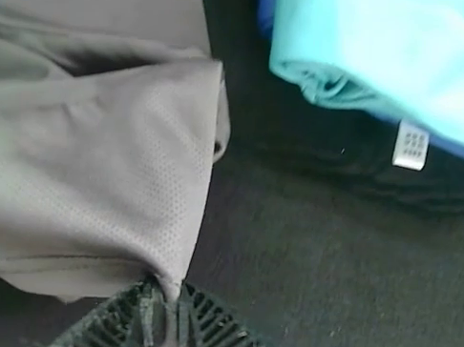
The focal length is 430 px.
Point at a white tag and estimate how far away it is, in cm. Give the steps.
Pixel: (411, 144)
Edge pixels: (395, 143), (426, 150)
Span in pixels = sqrt((426 - 395)^2 + (150 - 143)^2) = 32 px
Physical span: about 1.4 cm
Distance = focal length * physical span / span in pixels = 430 * 1.4 / 32 = 18.8 cm
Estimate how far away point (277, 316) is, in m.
0.21
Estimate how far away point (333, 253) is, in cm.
21.4
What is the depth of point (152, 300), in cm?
12.5
